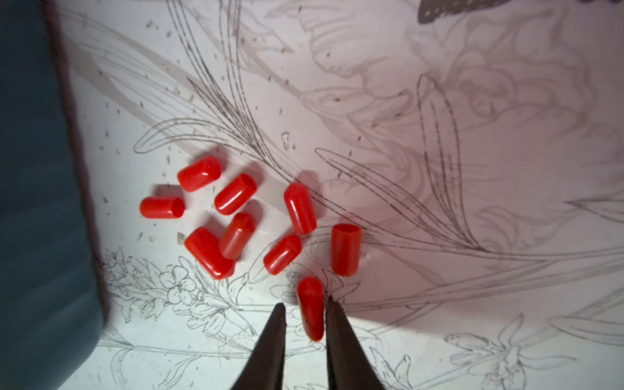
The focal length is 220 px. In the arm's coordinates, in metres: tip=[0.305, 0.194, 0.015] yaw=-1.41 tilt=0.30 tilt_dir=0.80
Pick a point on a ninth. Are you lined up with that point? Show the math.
Ninth: pixel (310, 309)
Going straight down, the gripper lands at: (307, 315)
Gap right in the image ≈ 0.000 m
Gap up in the image ≈ 0.003 m
Image right, in the arm's axes = (cos(yaw), sin(yaw)) = (cos(-1.41), sin(-1.41)) = (0.160, -0.987)
Image up, in the arm's axes = (-sin(yaw), cos(yaw)) = (0.987, 0.160)
Move = gap right × image right + gap up × image up = 0.000 × (0.160, -0.987) + 0.003 × (0.987, 0.160) = (0.003, 0.000) m
Target = tip + move = (0.305, 0.194) + (0.003, 0.000) = (0.308, 0.194) m
Length of the move = √(0.003² + 0.000²) = 0.003 m
Lined up (within 0.02 m)? 0.003 < 0.02, so yes
